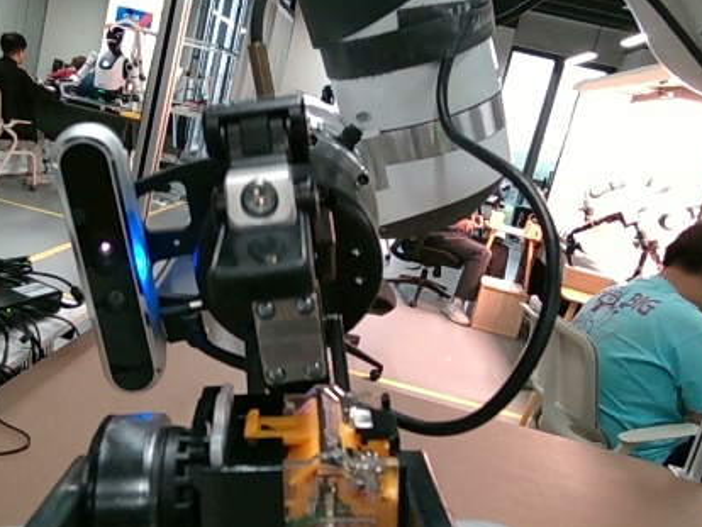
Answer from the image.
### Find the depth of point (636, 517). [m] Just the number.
1.108

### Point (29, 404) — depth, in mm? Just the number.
959

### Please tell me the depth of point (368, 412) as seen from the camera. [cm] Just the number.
15.2

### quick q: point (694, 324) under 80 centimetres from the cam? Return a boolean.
False

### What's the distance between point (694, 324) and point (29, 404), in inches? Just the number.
60.8

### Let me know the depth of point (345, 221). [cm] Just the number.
22.3

